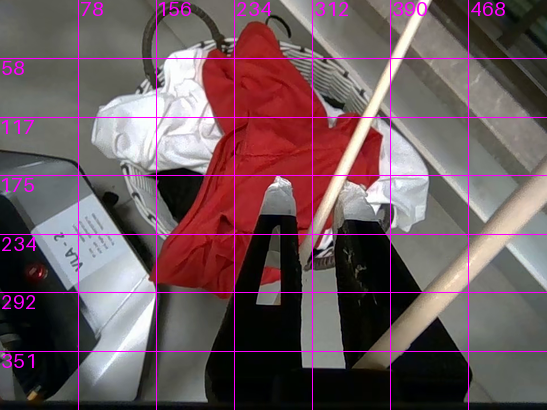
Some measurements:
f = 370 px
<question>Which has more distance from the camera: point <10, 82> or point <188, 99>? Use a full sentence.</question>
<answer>Of the two, point <188, 99> and point <10, 82>, the farther is point <10, 82>.</answer>
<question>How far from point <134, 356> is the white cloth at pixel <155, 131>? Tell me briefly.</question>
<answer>Straight-line distance, the white cloth at pixel <155, 131> to point <134, 356>: 30cm.</answer>
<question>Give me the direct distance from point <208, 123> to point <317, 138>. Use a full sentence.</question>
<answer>The actual distance between point <208, 123> and point <317, 138> is close to 16cm.</answer>
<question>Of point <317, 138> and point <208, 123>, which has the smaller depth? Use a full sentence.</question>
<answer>Checking point <317, 138> against point <208, 123>, the one with less depth is point <317, 138>.</answer>
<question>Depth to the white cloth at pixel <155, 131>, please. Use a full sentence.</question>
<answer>The scene depth at the white cloth at pixel <155, 131> is 49cm.</answer>
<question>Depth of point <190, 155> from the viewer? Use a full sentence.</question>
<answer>The estimated depth of point <190, 155> from the camera is 49cm.</answer>
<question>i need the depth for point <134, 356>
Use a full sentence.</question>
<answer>The estimated depth of point <134, 356> from the camera is 50cm.</answer>
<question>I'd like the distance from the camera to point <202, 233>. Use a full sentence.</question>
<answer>Measured from the camera, point <202, 233> is 44cm away.</answer>
